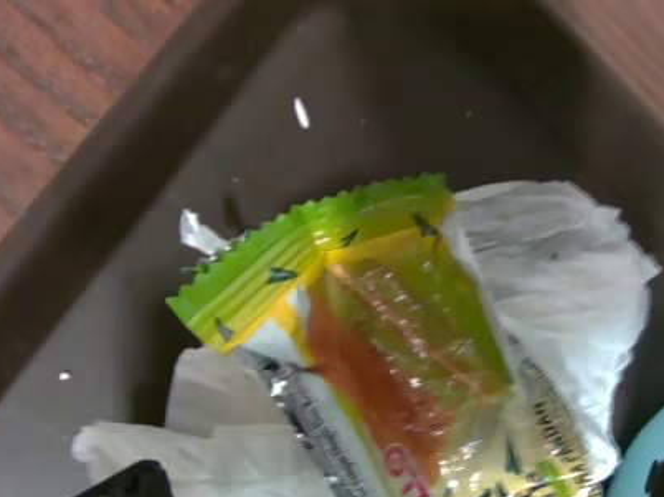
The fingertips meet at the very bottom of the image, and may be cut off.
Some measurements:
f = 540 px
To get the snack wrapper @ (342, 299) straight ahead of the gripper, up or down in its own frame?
up
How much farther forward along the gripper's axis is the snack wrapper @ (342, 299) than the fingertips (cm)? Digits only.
1.8
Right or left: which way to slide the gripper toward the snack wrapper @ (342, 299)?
left
